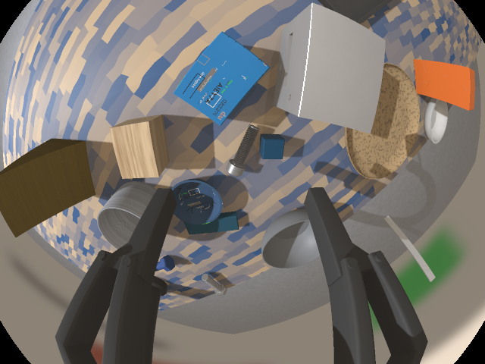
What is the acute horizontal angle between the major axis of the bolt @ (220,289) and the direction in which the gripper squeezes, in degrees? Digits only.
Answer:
70
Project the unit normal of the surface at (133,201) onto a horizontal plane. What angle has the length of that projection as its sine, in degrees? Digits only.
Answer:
89
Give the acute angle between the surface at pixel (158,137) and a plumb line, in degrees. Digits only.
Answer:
0
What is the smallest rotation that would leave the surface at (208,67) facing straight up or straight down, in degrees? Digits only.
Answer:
0
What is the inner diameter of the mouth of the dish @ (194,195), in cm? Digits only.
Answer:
5.8
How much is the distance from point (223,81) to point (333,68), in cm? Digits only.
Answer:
7.8
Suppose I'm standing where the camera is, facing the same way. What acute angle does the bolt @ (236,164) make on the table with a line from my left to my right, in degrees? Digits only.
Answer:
67
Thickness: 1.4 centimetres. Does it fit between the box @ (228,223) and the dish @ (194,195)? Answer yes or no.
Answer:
No
